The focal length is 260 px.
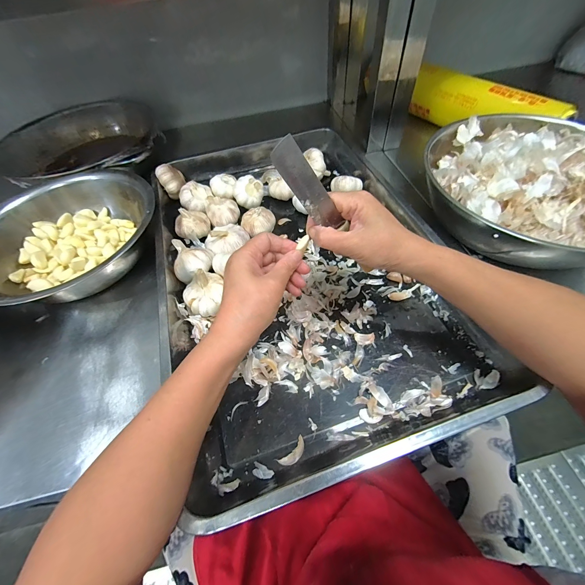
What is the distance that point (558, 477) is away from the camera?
483 millimetres

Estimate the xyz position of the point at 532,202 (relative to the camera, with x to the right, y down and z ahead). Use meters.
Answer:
(0.328, -0.123, 0.360)

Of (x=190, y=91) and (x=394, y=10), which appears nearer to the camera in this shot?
(x=394, y=10)

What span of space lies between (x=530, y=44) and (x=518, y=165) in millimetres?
1066

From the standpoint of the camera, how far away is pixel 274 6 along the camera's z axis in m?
0.912

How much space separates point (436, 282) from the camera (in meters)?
0.263

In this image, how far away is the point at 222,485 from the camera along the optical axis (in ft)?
0.872

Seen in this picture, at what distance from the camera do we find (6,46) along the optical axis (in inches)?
24.75

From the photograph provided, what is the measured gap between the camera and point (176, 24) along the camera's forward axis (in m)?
0.880

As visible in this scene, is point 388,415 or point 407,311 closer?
point 388,415

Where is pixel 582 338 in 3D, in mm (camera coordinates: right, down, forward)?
(246, 39, 224)

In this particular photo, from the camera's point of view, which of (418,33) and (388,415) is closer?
(388,415)

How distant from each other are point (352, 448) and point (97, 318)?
0.394 metres

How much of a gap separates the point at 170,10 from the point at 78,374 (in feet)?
3.759

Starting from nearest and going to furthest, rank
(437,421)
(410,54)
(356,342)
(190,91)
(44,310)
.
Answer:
(437,421) < (356,342) < (44,310) < (410,54) < (190,91)

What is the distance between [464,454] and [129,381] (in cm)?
61.8

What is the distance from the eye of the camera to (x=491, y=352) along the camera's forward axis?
1.045 ft

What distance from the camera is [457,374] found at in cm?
31.2

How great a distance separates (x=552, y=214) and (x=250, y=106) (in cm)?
108.6

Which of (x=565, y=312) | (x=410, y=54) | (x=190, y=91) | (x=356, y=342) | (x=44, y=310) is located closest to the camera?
(x=565, y=312)

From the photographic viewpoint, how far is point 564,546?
430 mm

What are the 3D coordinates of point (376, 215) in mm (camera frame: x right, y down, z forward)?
(81, -74, 253)

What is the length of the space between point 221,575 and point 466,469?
1.548 feet
